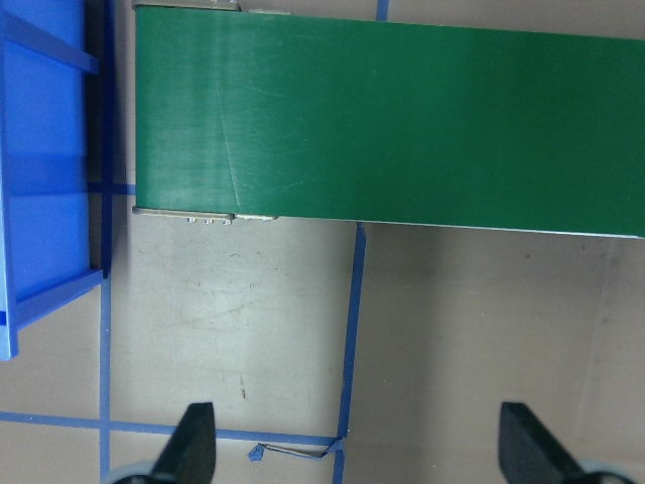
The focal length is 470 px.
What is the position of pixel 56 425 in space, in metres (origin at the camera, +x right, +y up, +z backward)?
(-0.270, -0.183, -0.470)

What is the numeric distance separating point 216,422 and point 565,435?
35.5 centimetres

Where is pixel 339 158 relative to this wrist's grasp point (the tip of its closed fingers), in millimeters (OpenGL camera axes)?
(-2, 124, -204)

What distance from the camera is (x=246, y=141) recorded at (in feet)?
1.187

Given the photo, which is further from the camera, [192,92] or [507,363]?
[507,363]

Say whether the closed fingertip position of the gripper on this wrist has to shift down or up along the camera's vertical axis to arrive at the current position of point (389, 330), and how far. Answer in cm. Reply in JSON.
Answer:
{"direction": "down", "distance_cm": 2.7}

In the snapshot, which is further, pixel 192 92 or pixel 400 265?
pixel 400 265

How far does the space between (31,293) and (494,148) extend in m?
0.368

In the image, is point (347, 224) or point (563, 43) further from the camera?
point (347, 224)

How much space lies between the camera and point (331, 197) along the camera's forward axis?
1.207 feet

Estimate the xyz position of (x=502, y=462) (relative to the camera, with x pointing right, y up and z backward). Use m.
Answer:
(0.055, -0.067, -0.144)

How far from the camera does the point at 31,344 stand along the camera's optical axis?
1.499 feet

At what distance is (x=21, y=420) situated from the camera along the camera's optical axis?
469mm

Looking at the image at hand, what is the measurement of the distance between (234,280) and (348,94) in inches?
8.04

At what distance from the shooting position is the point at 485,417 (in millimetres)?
471

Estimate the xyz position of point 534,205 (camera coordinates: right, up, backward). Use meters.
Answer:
(0.166, 0.031, -0.370)

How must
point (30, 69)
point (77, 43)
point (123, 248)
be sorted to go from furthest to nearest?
1. point (123, 248)
2. point (77, 43)
3. point (30, 69)

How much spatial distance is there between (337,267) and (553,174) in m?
0.201

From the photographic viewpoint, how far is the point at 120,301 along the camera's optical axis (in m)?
0.451

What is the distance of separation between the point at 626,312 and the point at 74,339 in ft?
1.772

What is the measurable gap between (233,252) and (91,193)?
0.142 meters

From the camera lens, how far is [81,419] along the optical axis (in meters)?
0.469

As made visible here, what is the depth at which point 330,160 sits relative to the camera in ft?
1.196

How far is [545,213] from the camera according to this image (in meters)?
0.371

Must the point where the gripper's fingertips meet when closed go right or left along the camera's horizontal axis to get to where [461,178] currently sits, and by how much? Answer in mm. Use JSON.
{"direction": "right", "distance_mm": 94}

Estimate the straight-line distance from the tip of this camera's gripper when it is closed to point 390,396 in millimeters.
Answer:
325

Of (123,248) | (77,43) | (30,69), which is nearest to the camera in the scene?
(30,69)
